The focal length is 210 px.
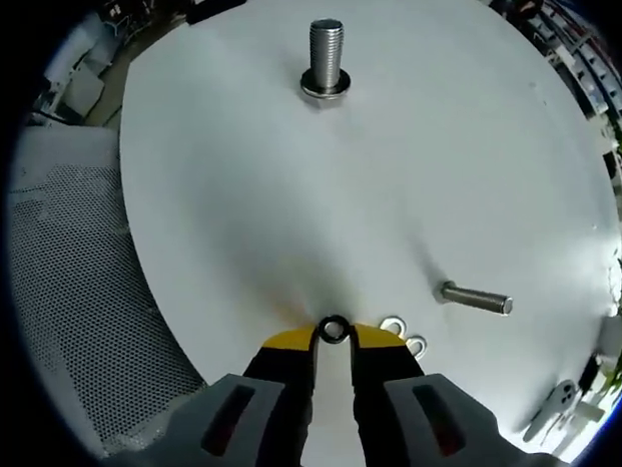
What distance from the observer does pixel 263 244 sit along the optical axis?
0.410 ft

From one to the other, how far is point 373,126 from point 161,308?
20.3 centimetres

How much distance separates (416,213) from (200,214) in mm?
141

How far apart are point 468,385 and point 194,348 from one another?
0.723 feet

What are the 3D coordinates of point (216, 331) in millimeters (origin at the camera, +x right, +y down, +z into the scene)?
(-63, 65, 121)

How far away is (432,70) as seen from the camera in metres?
0.136

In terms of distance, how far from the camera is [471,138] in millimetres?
126

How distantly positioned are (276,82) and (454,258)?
18.7 cm

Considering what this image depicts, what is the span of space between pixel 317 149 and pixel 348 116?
35mm

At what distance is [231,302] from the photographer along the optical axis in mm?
122

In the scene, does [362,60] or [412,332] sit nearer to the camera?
[412,332]

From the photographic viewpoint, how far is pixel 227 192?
0.425 ft

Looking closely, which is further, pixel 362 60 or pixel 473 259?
pixel 362 60

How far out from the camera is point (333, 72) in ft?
0.341

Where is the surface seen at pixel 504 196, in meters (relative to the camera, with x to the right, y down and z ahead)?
(0.161, -0.031, 0.120)

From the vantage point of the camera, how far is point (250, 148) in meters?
0.132

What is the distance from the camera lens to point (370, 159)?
127 mm

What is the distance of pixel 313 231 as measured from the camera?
0.124m

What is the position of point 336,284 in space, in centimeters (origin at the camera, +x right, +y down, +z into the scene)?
(1.4, 2.9, 12.1)

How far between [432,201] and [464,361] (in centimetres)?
12.7
